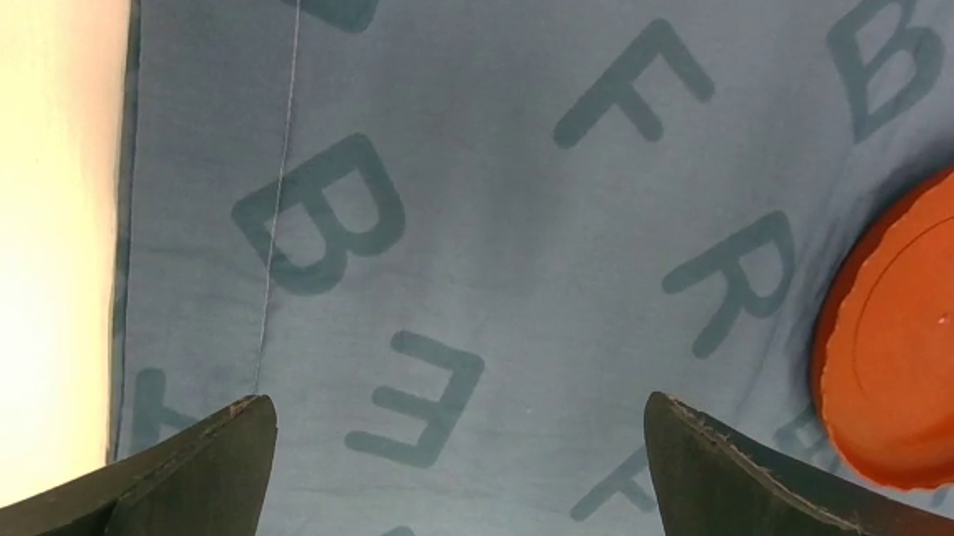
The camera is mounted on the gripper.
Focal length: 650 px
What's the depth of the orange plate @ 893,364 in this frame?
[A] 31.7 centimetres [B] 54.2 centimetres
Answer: [A]
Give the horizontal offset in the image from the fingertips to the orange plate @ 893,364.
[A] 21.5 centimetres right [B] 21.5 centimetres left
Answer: [A]
